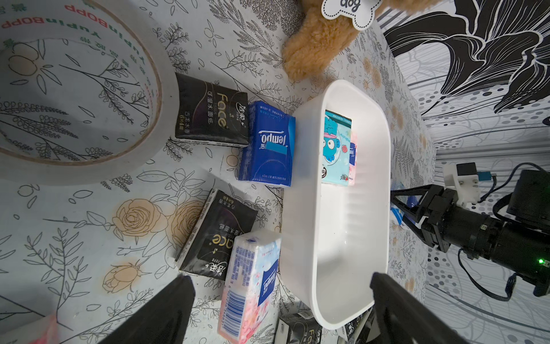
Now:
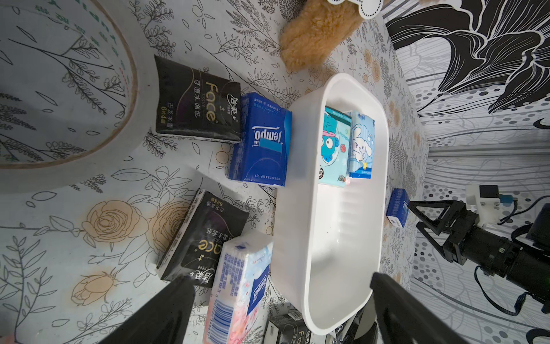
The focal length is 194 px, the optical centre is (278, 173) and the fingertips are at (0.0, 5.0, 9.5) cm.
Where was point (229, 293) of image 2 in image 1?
[241, 283]
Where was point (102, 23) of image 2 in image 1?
[134, 48]
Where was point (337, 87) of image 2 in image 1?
[336, 93]
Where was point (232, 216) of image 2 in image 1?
[242, 213]
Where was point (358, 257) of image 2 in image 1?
[366, 258]
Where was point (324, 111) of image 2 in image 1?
[325, 115]
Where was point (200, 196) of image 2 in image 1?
[214, 195]
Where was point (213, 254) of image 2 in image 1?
[226, 248]
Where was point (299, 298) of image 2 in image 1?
[307, 292]
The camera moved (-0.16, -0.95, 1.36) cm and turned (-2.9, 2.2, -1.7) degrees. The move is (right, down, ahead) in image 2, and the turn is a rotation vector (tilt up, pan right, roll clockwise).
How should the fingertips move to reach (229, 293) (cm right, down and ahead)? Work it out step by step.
In image 1: (241, 283)
Lens distortion: small
Without the rotation = (241, 283) rotated by (2.9, -2.2, 1.7) degrees = (231, 270)
Parallax in y = 270 - 293 = -23 px
Pixels from centre = 270 - 173 = 97 px
Depth = (focal length * move down - pixels from centre * move ahead) / parallax = (194 * (-0.95) - 97 * 1.36) / (-23) = (-184.3 - 131.92) / (-23) = -316.22 / (-23) = 13.7 cm
Right of the camera ~ -3.5 cm
Down from the camera ~ 8.0 cm
Offset = (right, down, depth) - fingertips = (-3.5, 8.0, 13.7) - (0.0, 5.0, 9.5) = (-3.5, 3.0, 4.2) cm
Would closing now pinch that exact spot? no
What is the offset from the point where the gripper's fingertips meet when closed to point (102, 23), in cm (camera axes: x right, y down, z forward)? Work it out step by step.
In image 1: (134, 48)
Lens distortion: small
Without the rotation = (134, 48) rotated by (2.9, -2.2, 1.7) degrees = (121, 25)
Parallax in x = 121 - 102 = 19 px
Pixels from centre = 121 - 278 = -157 px
Depth = (focal length * move right - pixels from centre * move ahead) / parallax = (194 * (-0.16) - (-157) * 1.36) / 19 = (-31.04 - (-213.52)) / 19 = 182.48 / 19 = 9.6 cm
Right of the camera ~ -8.7 cm
Down from the camera ~ -7.0 cm
Offset = (right, down, depth) - fingertips = (-8.7, -7.0, 9.6) - (0.0, 5.0, 9.5) = (-8.7, -12.0, 0.1) cm
Would closing now pinch that exact spot? no
